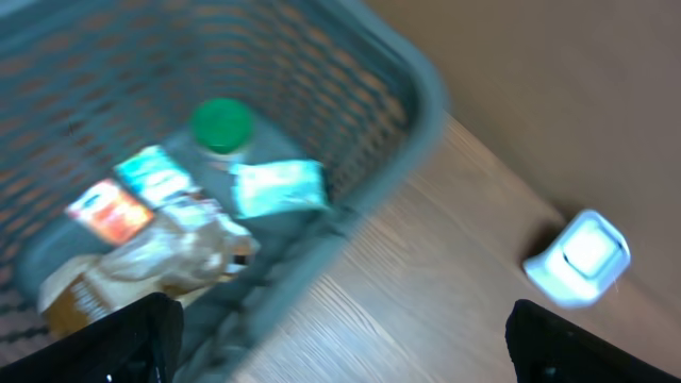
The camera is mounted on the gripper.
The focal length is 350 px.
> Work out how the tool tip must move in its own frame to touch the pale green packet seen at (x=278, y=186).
left by 8.7 cm; down by 12.7 cm; forward by 35.4 cm
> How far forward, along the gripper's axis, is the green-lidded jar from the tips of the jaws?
34.3 cm
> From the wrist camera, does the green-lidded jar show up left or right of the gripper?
left
